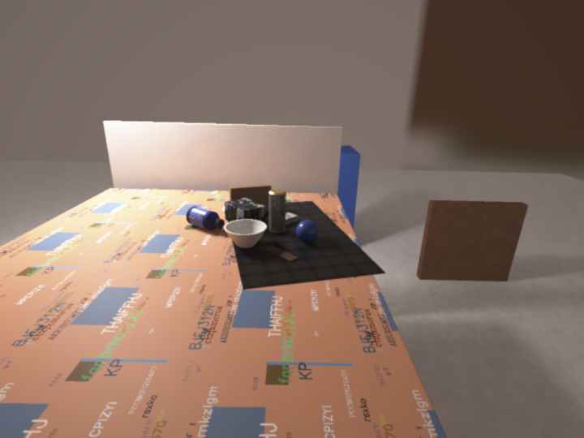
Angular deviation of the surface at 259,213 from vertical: 0°
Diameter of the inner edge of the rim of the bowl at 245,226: 0.113 m
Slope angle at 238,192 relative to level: 89°
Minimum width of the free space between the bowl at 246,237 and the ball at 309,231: 0.090 m
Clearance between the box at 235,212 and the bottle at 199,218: 0.048 m
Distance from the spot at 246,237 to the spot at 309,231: 0.184 m
